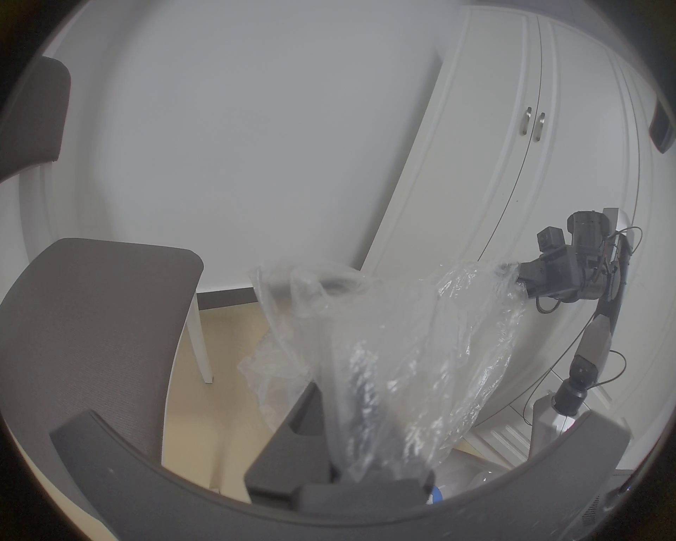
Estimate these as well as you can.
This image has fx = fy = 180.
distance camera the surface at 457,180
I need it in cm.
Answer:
49.9
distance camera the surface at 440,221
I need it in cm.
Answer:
56.1
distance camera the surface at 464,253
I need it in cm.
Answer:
51.0
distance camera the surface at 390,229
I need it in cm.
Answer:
71.5
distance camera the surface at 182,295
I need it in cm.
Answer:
20.0
